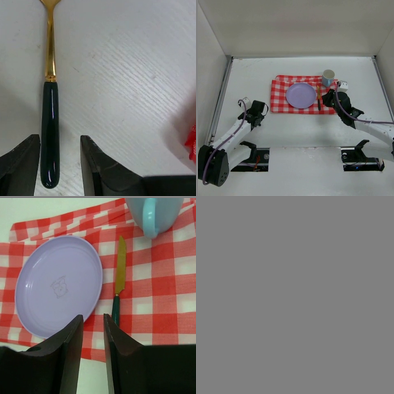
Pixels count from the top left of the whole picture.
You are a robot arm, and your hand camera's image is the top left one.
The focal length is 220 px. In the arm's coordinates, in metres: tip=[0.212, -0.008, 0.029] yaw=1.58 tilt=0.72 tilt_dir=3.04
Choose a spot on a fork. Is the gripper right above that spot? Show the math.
Fork: pixel (50, 60)
Going straight down, the gripper lands at: (61, 133)
Gap right in the picture ≈ -0.007 m
Gap up in the picture ≈ 0.052 m
Picture right, in the arm's axes = (cos(yaw), sin(yaw)) = (cos(1.58), sin(1.58)) = (-0.009, 1.000)
Picture up, in the arm's axes = (-sin(yaw), cos(yaw)) = (-1.000, -0.009)
Move = gap right × picture right + gap up × picture up = -0.007 × (-0.009, 1.000) + 0.052 × (-1.000, -0.009) = (-0.052, -0.007) m
New position = tip + move = (0.212, -0.008) + (-0.052, -0.007) = (0.160, -0.015) m
Length of the move = √((-0.052)² + (-0.007)²) = 0.052 m
Lined up (within 0.02 m)? 0.052 ≥ 0.02, so no
